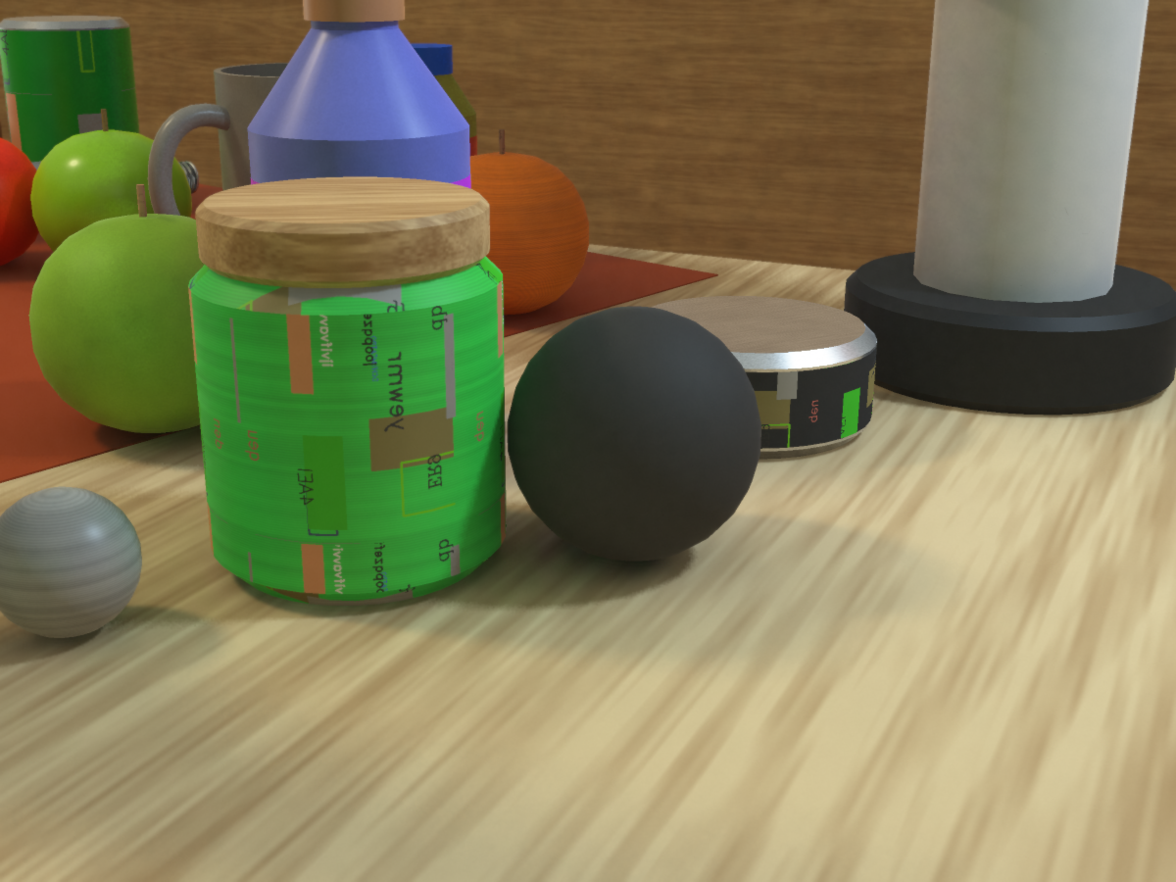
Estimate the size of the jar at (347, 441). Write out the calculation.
Physical size ≈ 11.2 cm
Opposite edges: (344, 177), (350, 604)
Apparent size = sqrt((350 - 344)^2 + (604 - 177)^2) = 427 px
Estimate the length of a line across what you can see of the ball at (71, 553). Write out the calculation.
Physical size ≈ 3.4 cm
Opposite edges: (71, 487), (71, 636)
Apparent size = 636 - 487 = 149 px
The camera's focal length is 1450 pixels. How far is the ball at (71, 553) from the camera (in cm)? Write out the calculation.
Distance from the camera = focal length * physical size / apparent size = 1450 * 3.4 / 149 = 33.1 cm
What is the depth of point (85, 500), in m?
0.33
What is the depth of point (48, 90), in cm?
83.1
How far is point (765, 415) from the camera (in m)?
0.45
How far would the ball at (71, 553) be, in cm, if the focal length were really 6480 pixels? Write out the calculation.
Distance from the camera = focal length * physical size / apparent size = 6480 * 3.4 / 149 = 147.9 cm
